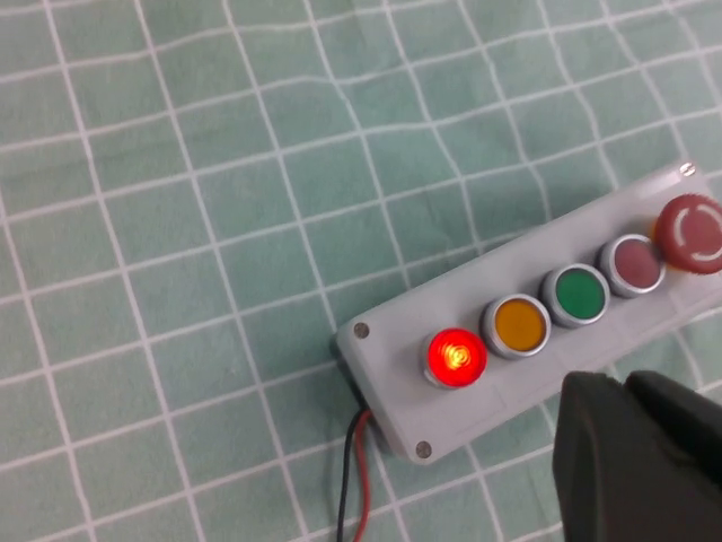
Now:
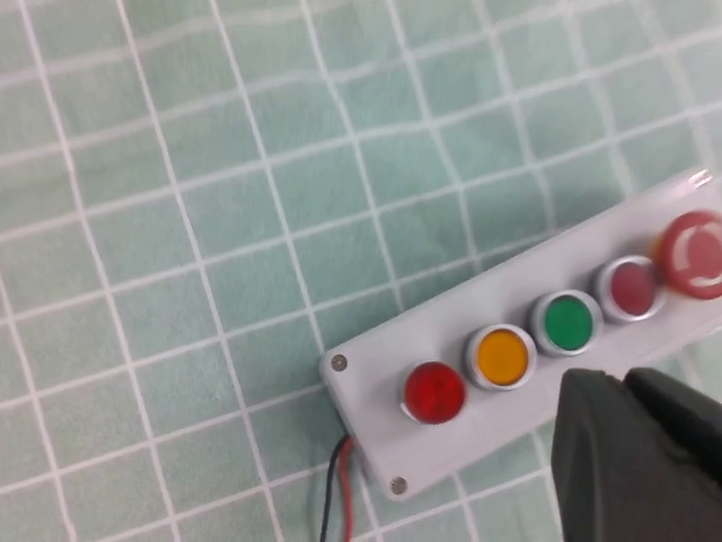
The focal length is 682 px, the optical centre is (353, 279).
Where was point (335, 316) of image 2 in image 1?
[345, 299]
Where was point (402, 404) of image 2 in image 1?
[424, 370]
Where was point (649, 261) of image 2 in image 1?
[648, 239]
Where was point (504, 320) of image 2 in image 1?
[518, 291]
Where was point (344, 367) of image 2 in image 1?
[366, 334]
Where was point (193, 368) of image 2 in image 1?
[207, 347]
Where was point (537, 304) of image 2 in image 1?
[548, 277]
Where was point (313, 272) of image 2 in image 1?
[324, 257]
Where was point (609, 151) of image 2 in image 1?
[597, 152]
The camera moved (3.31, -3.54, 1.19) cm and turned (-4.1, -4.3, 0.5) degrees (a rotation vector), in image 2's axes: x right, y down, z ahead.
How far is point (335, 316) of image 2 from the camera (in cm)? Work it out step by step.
Same point in image 1: (345, 299)
Lens distortion: small
With the camera's turn undone = (345, 299) rotated by (4.1, 4.3, -0.5) degrees = (396, 250)
Disparity in y = 250 - 316 = -66 px
Pixels from centre = 250 - 279 = -29 px
Depth = (focal length × move down - pixels from centre × move ahead) / disparity = (682 × (-3.54) - (-29) × 1.19) / (-66) = (-2414.28 - (-34.51)) / (-66) = -2379.77 / (-66) = 36.1 cm
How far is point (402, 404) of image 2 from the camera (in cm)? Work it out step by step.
Same point in image 1: (424, 370)
Lens distortion: small
With the camera's turn undone = (424, 370) rotated by (4.1, 4.3, -0.5) degrees = (476, 321)
Disparity in y = 321 - 404 = -83 px
Pixels from centre = 321 - 279 = 42 px
Depth = (focal length × move down - pixels from centre × move ahead) / disparity = (682 × (-3.54) - 42 × 1.19) / (-83) = (-2414.28 - 49.98) / (-83) = -2464.26 / (-83) = 29.7 cm
